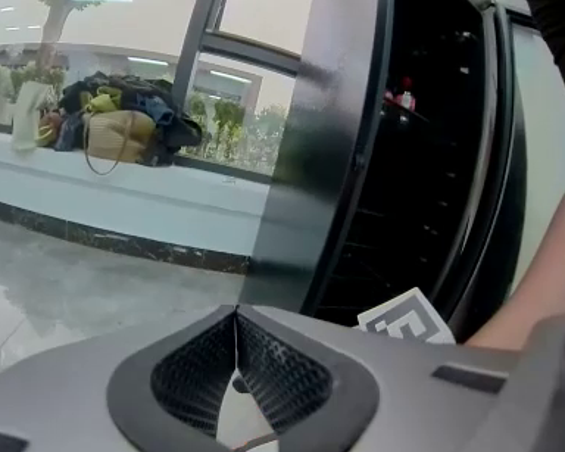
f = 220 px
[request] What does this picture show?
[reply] It shows a gripper's view of an open, dark fridge-like cabinet beside a window ledge piled with bags and clothes.
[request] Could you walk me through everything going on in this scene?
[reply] A gripper with dark textured pads fills the bottom of the view, in front of a tall dark cabinet that looks like a fridge with its door open. To the left, a pile of bags and clothes sits on a white ledge by a window with green plants behind it. Part of a person's arm shows on the right, near a black-and-white square marker.
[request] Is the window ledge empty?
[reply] No, it has bags and clothes on it.
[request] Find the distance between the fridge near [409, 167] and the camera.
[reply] By my estimate, the fridge near [409, 167] is 22.1 inches from the camera.
